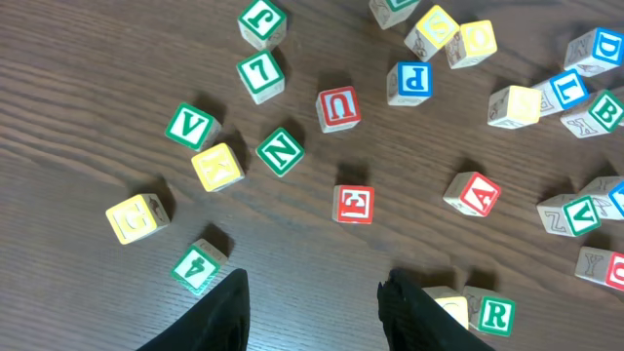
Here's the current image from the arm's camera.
[request] Does the cube at [434, 30] appear to the left or to the right of the wooden block at [260, 73] in the frame?
1: left 2: right
[reply] 2
[request] Is the wooden block at [260, 73] less broad than 1 cm?
1: Yes 2: No
[reply] 2
